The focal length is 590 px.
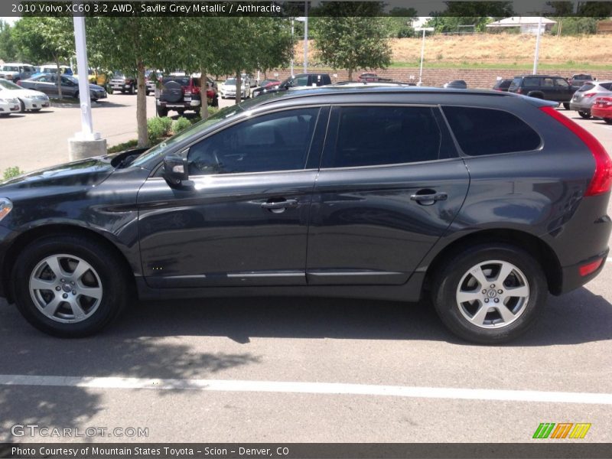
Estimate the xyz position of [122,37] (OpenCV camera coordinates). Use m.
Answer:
(-3.46, -3.62, 11.20)

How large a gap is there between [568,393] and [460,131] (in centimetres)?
193

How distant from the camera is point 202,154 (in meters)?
4.33

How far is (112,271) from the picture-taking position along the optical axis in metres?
4.28

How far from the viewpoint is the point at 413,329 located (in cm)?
471

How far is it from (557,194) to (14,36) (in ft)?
132

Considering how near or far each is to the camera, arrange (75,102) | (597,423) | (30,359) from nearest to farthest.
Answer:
(597,423)
(30,359)
(75,102)

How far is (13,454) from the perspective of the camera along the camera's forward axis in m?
3.10

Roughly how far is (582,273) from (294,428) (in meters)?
2.47

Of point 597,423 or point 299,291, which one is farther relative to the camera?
point 299,291

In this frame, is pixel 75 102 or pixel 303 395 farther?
pixel 75 102

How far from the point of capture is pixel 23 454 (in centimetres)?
310

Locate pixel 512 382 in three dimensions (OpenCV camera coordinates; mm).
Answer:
(1353, 998, 3877)

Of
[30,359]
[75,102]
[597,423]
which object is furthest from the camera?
[75,102]

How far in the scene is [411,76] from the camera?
48.9m

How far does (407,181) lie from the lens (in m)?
4.21

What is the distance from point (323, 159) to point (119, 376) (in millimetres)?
2031

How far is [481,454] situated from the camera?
3141 millimetres

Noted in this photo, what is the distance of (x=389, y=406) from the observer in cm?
357

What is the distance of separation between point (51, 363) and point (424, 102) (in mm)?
3225

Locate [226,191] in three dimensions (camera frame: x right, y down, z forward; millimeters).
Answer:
(-560, -268, 4191)

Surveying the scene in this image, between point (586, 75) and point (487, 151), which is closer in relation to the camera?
point (487, 151)

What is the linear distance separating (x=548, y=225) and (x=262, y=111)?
86.8 inches
